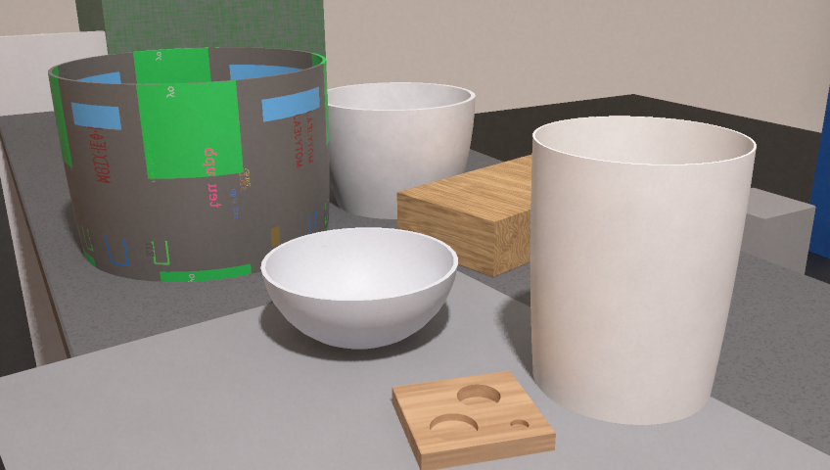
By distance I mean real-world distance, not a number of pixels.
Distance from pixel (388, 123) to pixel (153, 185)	0.233 metres
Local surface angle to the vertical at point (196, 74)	0 deg
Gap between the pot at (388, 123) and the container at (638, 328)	0.268 metres
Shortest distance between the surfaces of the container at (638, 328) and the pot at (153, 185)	0.248 metres
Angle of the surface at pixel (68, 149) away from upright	2 deg
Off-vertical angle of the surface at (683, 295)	2 deg
